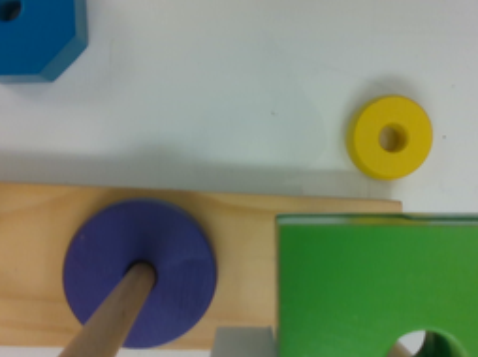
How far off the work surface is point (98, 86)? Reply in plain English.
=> Relative to the work surface, the height of point (98, 86) is 0 mm.
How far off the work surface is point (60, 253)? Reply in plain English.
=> Measured up from the work surface, point (60, 253) is at 22 mm.
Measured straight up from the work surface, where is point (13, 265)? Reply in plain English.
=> Point (13, 265) is 21 mm above the work surface.
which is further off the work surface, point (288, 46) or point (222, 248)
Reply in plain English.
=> The one that's higher is point (222, 248).
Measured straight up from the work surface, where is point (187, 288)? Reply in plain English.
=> Measured up from the work surface, point (187, 288) is at 36 mm.
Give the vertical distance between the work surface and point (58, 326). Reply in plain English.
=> Relative to the work surface, the height of point (58, 326) is 21 mm.
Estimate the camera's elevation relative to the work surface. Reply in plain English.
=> The camera is 328 mm above the work surface.
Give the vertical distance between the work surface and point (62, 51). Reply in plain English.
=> Measured up from the work surface, point (62, 51) is at 24 mm.
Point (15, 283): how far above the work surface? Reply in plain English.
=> Point (15, 283) is 21 mm above the work surface.
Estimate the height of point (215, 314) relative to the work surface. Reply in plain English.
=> Measured up from the work surface, point (215, 314) is at 19 mm.
